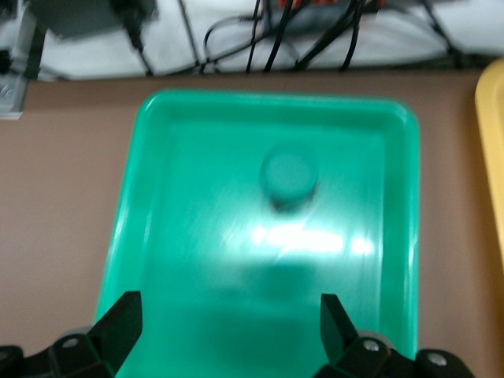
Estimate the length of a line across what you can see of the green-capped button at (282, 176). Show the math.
Real size ≈ 3.9 cm
Endpoints: (261, 176), (317, 176)
Size in the image = 317 - 261 = 56 px
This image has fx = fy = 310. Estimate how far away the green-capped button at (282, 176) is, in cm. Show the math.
Depth = focal length · real size / size in the image = 310 · 3.9 / 56 = 21.6 cm
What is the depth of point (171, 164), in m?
0.30
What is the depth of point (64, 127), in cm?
32.3
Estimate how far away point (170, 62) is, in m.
0.33
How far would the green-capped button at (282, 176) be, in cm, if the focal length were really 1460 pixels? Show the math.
Depth = focal length · real size / size in the image = 1460 · 3.9 / 56 = 101.7 cm
